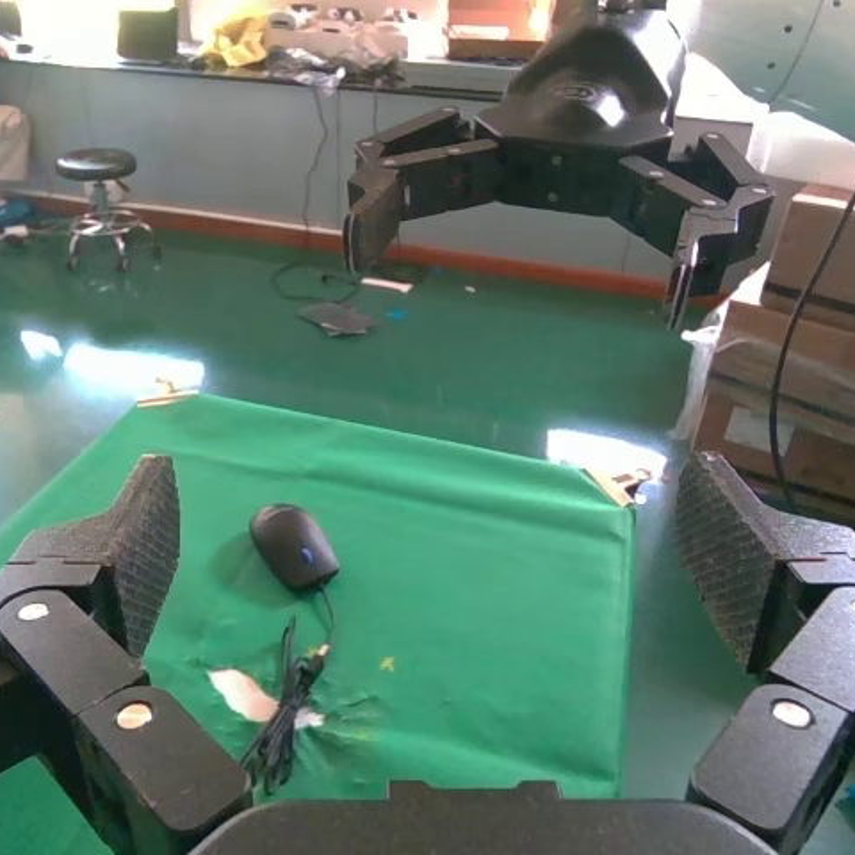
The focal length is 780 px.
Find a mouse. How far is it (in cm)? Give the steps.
Position in the image: (294, 545)
Endpoints: (266, 506), (321, 588)
Span in pixels = √((321 − 266)² + (588 − 506)²) = 99 px
Real span ≈ 9.4 cm
Distance = focal length × real span ÷ span in pixels = 780 × 9.4 ÷ 99 = 74.1 cm
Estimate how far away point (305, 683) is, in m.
0.607
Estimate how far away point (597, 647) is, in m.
0.656
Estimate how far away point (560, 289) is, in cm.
326.4
